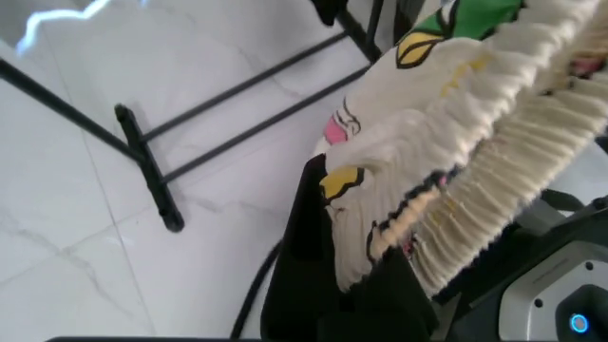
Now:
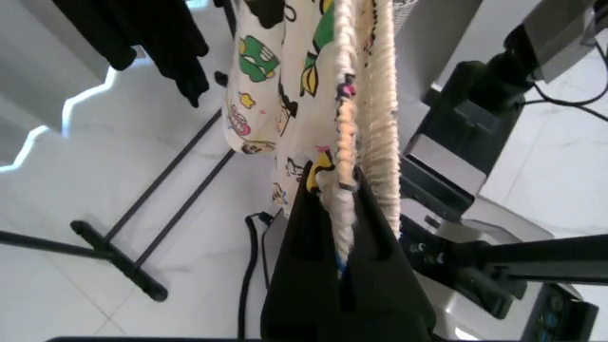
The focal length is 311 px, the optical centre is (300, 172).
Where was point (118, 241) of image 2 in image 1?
[155, 146]
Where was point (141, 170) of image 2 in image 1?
[208, 79]
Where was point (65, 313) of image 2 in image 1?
[75, 198]
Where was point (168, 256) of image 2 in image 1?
[200, 185]
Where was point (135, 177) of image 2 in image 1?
[199, 83]
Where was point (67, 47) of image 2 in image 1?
out of view
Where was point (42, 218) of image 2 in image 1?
[92, 89]
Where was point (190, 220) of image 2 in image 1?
[239, 156]
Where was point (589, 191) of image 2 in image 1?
out of view
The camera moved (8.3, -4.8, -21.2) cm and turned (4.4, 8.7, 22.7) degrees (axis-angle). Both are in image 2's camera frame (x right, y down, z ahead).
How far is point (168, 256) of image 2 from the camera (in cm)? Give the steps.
In image 1: (200, 185)
Lens distortion: small
Without the rotation = (200, 185) rotated by (-4.4, -8.7, -22.7) degrees = (163, 260)
Shift in x = 163 - 168 = -5 px, too small to triangulate
Depth by eye ≈ 95.2 cm
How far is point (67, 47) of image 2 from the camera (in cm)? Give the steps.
In image 1: out of view, so can't triangulate
Depth by eye ≈ 104.7 cm
